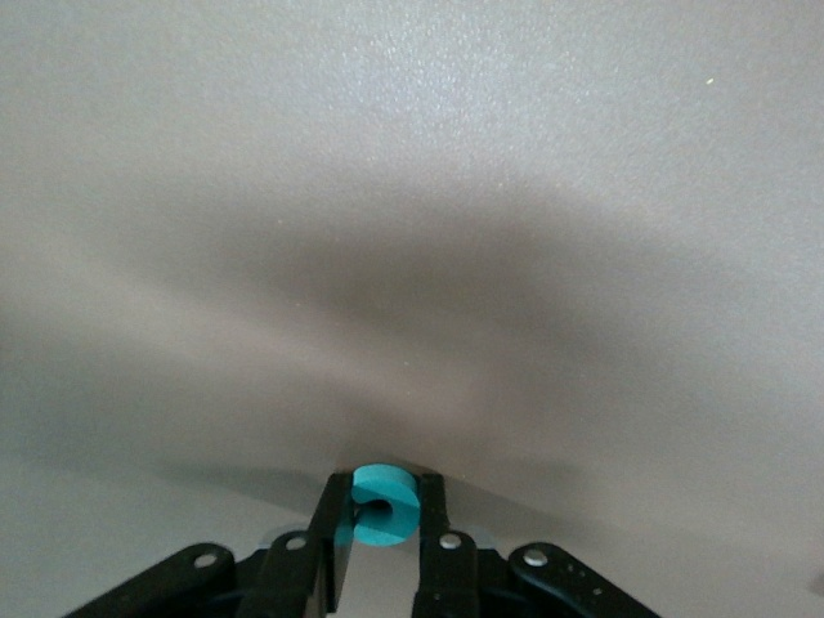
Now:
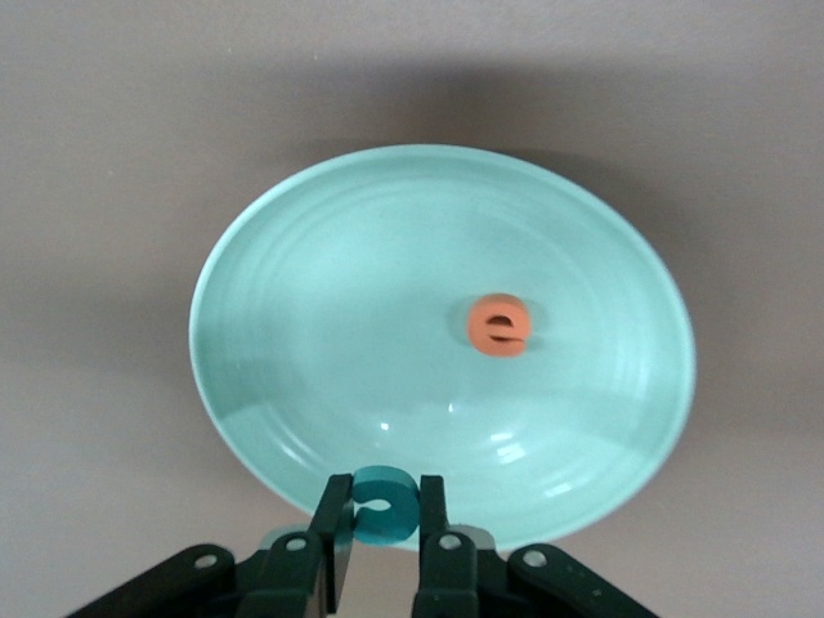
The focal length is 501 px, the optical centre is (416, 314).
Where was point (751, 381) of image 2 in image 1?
[2, 443]
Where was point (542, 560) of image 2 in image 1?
on the gripper
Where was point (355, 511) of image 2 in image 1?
moved
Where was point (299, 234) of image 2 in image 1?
out of view
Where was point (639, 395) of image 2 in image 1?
out of view
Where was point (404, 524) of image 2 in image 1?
moved
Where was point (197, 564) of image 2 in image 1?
on the gripper
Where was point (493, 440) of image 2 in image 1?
out of view
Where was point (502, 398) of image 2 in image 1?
out of view
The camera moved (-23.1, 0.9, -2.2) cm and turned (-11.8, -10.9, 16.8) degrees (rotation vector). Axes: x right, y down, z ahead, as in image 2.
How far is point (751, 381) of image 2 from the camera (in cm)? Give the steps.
In image 1: (2, 443)
Lens distortion: small
Without the rotation = (2, 443) rotated by (11.8, 10.9, -16.8) degrees = (186, 413)
Disparity in x = 186 - 751 = -565 px
Pixels from centre = 186 - 416 = -230 px
Depth = (focal length * move right - pixels from centre * move ahead) / disparity = (501 * (-23.1) - (-230) * (-2.2)) / (-565) = (-11573.1 - 506) / (-565) = -12079.1 / (-565) = 21.4 cm
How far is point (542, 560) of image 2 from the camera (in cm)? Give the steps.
In image 1: it moves with the camera, so can't triangulate
Estimated depth: about 10.7 cm
